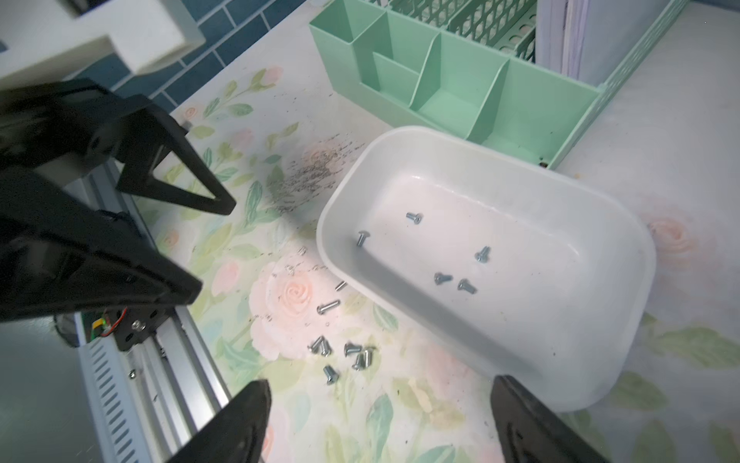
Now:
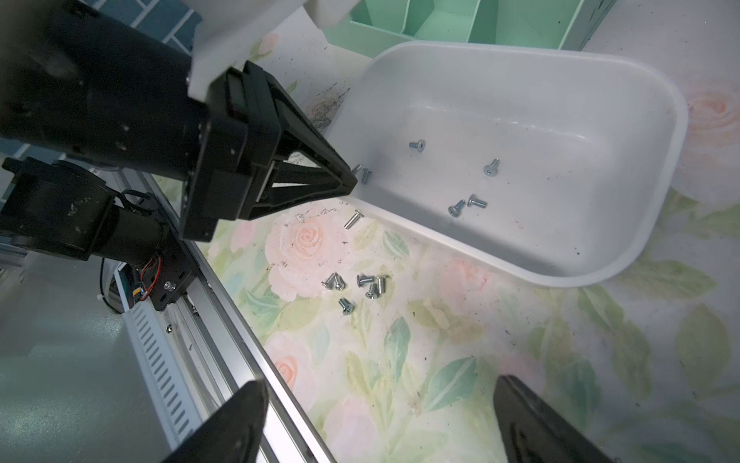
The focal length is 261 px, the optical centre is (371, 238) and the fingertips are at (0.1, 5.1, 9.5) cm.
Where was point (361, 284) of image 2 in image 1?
[348, 353]
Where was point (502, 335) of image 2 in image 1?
[481, 426]
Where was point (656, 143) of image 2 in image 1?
[628, 275]
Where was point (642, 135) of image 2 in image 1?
[616, 259]
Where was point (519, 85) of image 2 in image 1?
[514, 187]
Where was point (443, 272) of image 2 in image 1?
[430, 352]
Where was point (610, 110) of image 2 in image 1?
[590, 228]
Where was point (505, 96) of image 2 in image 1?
[501, 191]
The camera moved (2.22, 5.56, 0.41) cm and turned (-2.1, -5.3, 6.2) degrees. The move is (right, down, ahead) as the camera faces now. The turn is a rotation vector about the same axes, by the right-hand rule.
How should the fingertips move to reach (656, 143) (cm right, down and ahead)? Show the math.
Match in image 1: (628, 275)
Lens distortion: small, but non-square pixels can throw off triangulation
Depth ≈ 17.1 cm
Right of the camera ≈ 18.7 cm
Down from the camera ≈ -5.8 cm
Offset = (right, down, depth) - fingertips = (18.7, -5.8, 17.1) - (0.1, 5.1, 9.5) = (18.6, -10.9, 7.6) cm
Between the fingers? no
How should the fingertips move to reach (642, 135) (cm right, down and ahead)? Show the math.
Match in image 1: (616, 259)
Lens distortion: small, but non-square pixels can throw off triangulation
Depth ≈ 18.7 cm
Right of the camera ≈ 19.5 cm
Down from the camera ≈ -7.0 cm
Offset = (right, down, depth) - fingertips = (19.5, -7.0, 18.7) - (0.1, 5.1, 9.5) = (19.4, -12.1, 9.2) cm
Between the fingers? no
